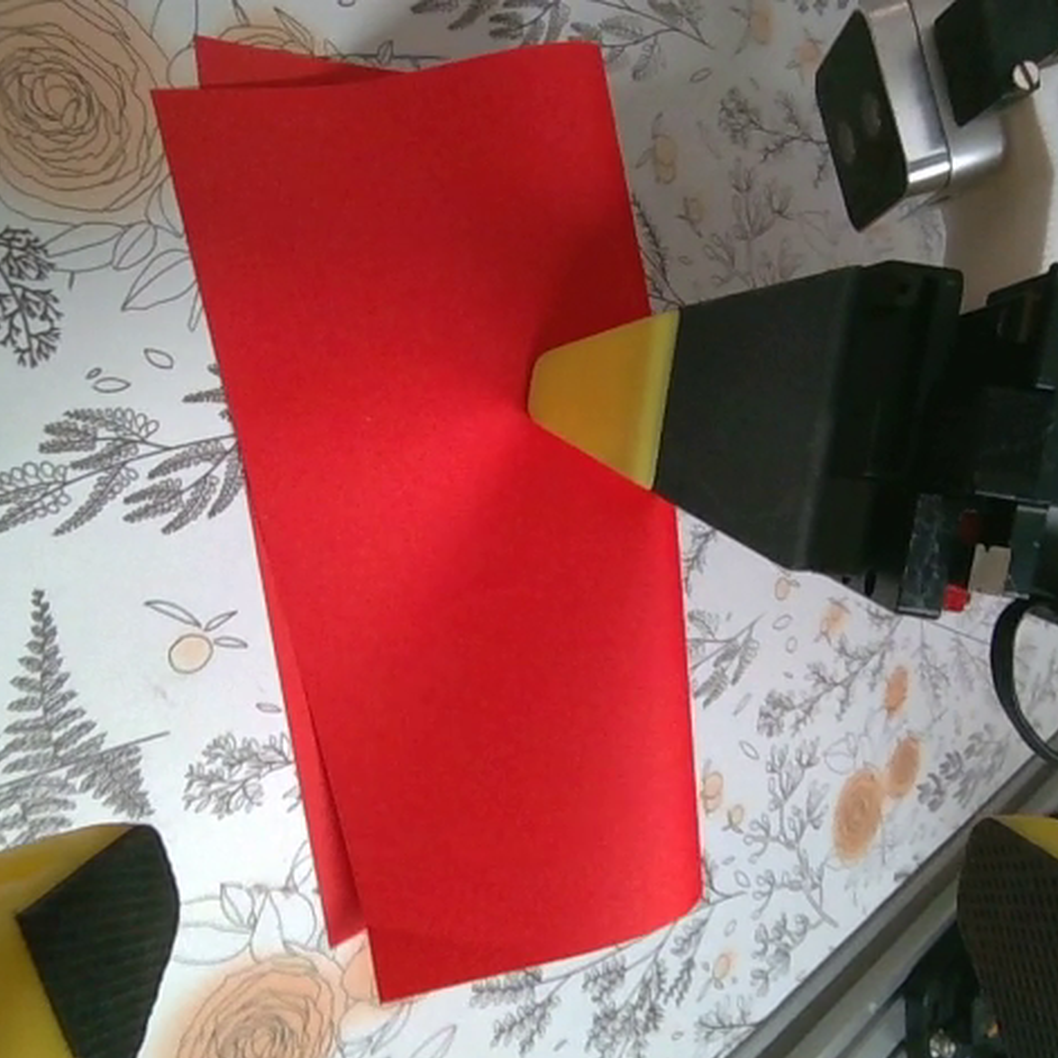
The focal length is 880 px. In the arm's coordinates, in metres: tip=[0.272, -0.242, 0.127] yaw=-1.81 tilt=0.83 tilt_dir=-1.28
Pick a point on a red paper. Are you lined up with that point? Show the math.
Red paper: pixel (405, 234)
Going straight down, the gripper lands at: (186, 689)
Gap right in the image: about 0.045 m
Gap up in the image: about 0.093 m
Image right, in the arm's axes = (cos(yaw), sin(yaw)) = (cos(-1.81), sin(-1.81)) = (-0.237, -0.972)
Image up, in the arm's axes = (-sin(yaw), cos(yaw)) = (0.972, -0.237)
Move = gap right * image right + gap up * image up = 0.045 * (-0.237, -0.972) + 0.093 * (0.972, -0.237) = (0.080, -0.066) m
Target = tip + move = (0.272, -0.242) + (0.080, -0.066) = (0.352, -0.308) m
Distance to move = sqrt(0.080^2 + (-0.066)^2) = 0.104 m
Lined up (within 0.02 m)? 0.104 >= 0.02, so no
